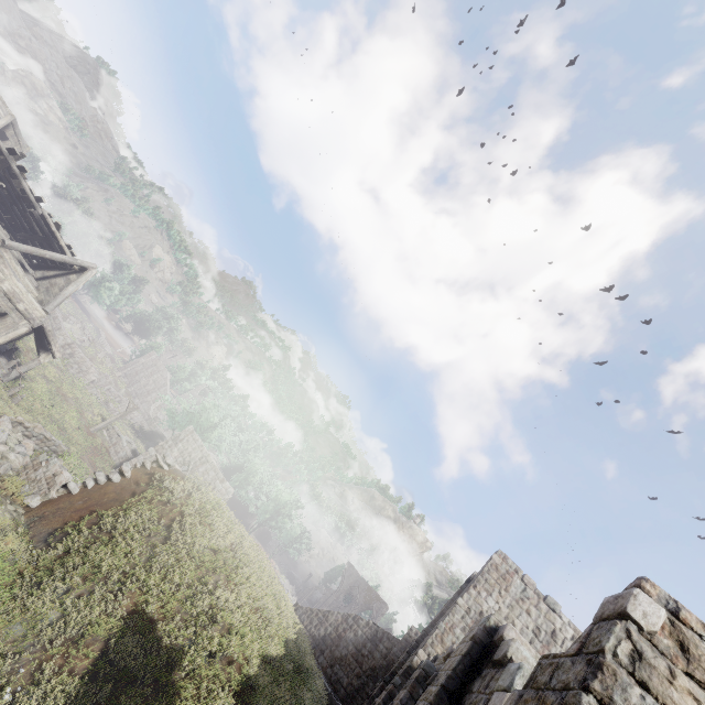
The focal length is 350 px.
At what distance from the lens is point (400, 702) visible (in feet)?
31.7

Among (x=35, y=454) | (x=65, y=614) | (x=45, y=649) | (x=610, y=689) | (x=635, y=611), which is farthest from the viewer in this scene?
(x=35, y=454)

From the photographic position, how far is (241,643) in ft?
23.2

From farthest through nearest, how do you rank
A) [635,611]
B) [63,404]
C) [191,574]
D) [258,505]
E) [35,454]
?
1. [258,505]
2. [63,404]
3. [35,454]
4. [191,574]
5. [635,611]

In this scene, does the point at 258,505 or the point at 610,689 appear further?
the point at 258,505

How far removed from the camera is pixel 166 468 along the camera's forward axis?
9.82m

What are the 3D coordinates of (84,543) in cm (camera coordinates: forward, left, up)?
(743, 565, -403)

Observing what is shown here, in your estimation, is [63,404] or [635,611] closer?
[635,611]

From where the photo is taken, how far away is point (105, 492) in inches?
346

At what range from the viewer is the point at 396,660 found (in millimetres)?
22141

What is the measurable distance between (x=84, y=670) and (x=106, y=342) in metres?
90.4

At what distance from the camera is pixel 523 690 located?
11.3 feet

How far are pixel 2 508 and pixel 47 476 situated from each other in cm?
137

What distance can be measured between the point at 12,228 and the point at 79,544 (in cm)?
2408

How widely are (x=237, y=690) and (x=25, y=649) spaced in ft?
11.4

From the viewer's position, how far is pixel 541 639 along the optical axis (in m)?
15.0

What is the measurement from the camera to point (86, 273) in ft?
70.6

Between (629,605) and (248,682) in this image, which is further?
(248,682)

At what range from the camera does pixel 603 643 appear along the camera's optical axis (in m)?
2.87

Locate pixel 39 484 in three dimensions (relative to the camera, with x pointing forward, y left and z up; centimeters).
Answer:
(880, 782, -329)

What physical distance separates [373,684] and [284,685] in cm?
2015

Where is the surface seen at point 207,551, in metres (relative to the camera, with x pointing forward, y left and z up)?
(8.05, 3.31, -4.54)

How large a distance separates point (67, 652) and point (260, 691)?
11.0 feet
